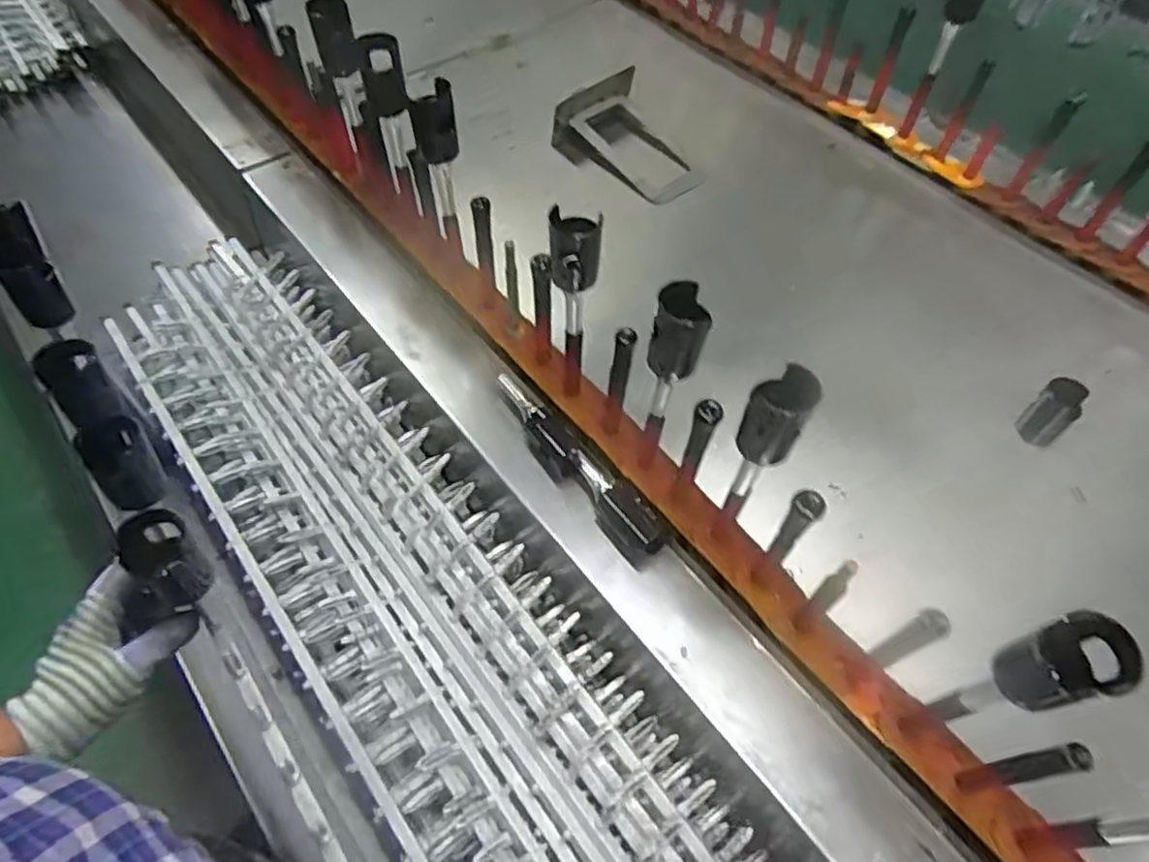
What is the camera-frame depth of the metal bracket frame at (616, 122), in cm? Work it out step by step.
Opposite edges: (589, 85), (661, 204)
Actual span across the line of sight: about 20.2 cm
Apparent span = sqrt((661 - 589)^2 + (204 - 85)^2) = 139 px
Focal length: about 700 px
Distance from the camera = focal length * actual span / apparent span = 700 * 20.2 / 139 = 101.7 cm
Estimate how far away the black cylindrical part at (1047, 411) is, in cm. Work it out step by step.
Opposite edges: (1080, 382), (1025, 442)
Actual span across the line of sight: about 8.5 cm
Apparent span = sqrt((1080 - 1025)^2 + (442 - 382)^2) = 81 px
Distance from the camera = focal length * actual span / apparent span = 700 * 8.5 / 81 = 73.5 cm
